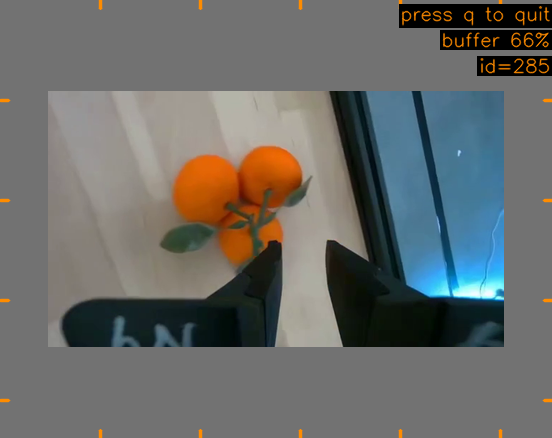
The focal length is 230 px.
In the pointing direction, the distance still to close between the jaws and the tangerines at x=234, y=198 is two inches.
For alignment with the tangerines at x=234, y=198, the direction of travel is left.
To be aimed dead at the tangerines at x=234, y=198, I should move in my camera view up.
